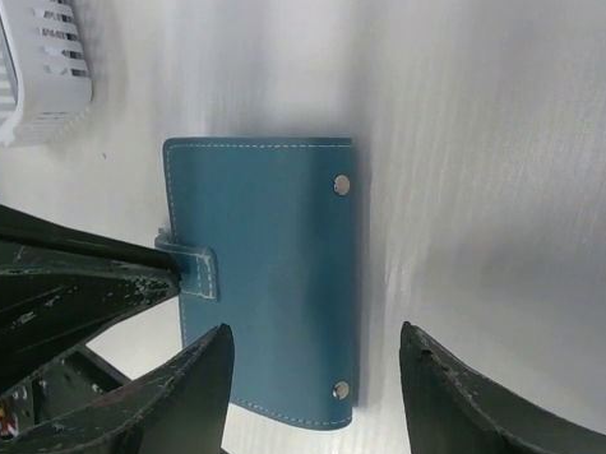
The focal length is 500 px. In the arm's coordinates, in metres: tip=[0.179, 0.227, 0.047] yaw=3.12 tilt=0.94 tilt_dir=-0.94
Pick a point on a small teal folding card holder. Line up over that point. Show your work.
Small teal folding card holder: at (259, 239)
Where the gripper would land: (385, 310)
Error right in the picture ≈ -0.033 m
Error up in the picture ≈ 0.025 m
Picture right, in the arm's axes = (cos(yaw), sin(yaw)) = (cos(3.12), sin(3.12)) = (-1.000, 0.022)
Picture up, in the arm's axes = (-sin(yaw), cos(yaw)) = (-0.022, -1.000)
Move = error right · picture right + error up · picture up = -0.033 · (-1.000, 0.022) + 0.025 · (-0.022, -1.000) = (0.032, -0.026) m
Goal = tip + move = (0.179, 0.227) + (0.032, -0.026) = (0.211, 0.201) m
Length of the move = √(0.032² + (-0.026)²) = 0.041 m
Lined up already (within 0.02 m)? 0.041 ≥ 0.02, so no
